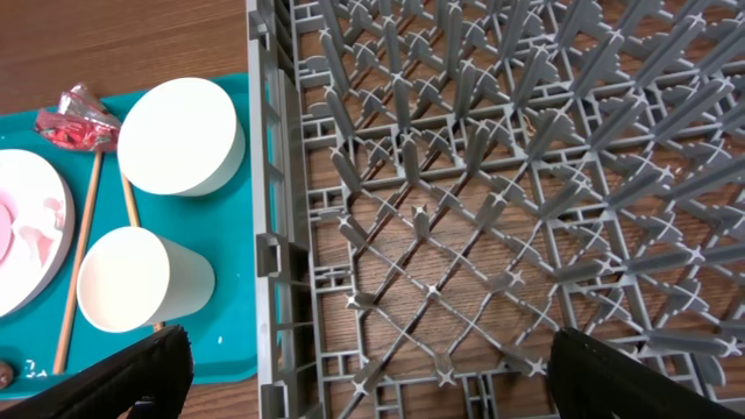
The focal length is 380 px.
Is the dish rack at [466, 175] still farther away than 10 cm along the line the tool tip is pointing? -> yes
Side of the dish rack at [466, 175] with respect to the end effector: left or right? -> right
